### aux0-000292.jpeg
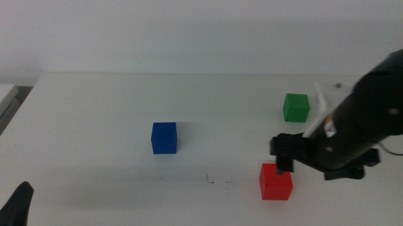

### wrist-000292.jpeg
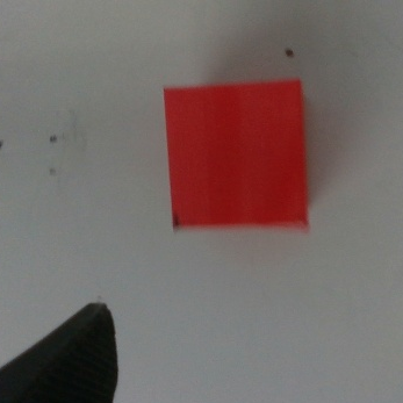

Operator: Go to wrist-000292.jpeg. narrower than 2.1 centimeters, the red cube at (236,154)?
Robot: Nope
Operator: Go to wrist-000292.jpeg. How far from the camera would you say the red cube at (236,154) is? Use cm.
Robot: 18.4
